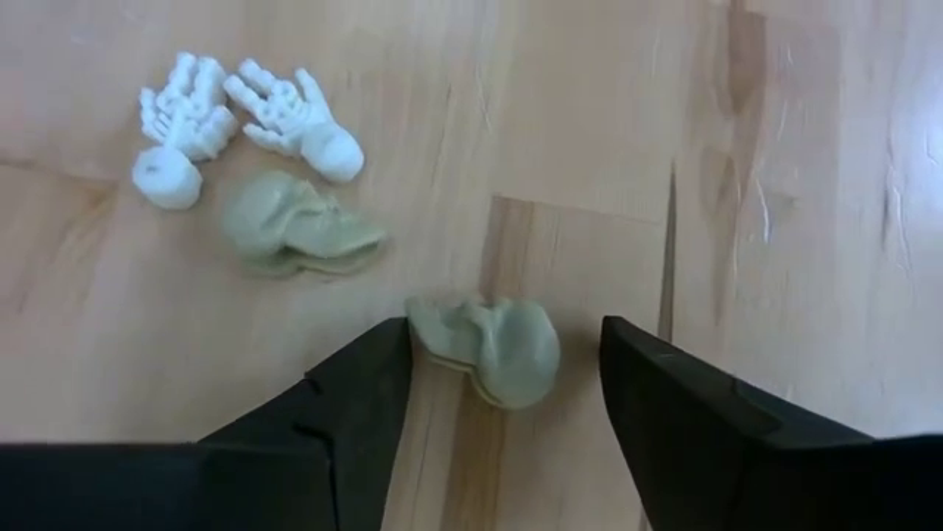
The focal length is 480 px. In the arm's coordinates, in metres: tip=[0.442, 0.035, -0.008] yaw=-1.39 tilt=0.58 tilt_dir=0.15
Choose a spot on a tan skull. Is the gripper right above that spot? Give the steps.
Tan skull: at (489, 347)
Going straight down, the gripper lands at: (513, 343)
Offset right in the picture ≈ -0.006 m
Offset up in the picture ≈ -0.002 m
Picture right, in the arm's axes = (cos(yaw), sin(yaw)) = (cos(-1.39), sin(-1.39)) = (0.180, -0.984)
Picture up, in the arm's axes = (-sin(yaw), cos(yaw)) = (0.984, 0.180)
Move = offset right × picture right + offset up × picture up = -0.006 × (0.180, -0.984) + (-0.002) × (0.984, 0.180) = (-0.003, 0.006) m
Target = tip + move = (0.442, 0.035) + (-0.003, 0.006) = (0.439, 0.041) m
Distance to move = √((-0.003)² + 0.006²) = 0.007 m
Lined up (within 0.02 m)? 0.007 < 0.02, so yes
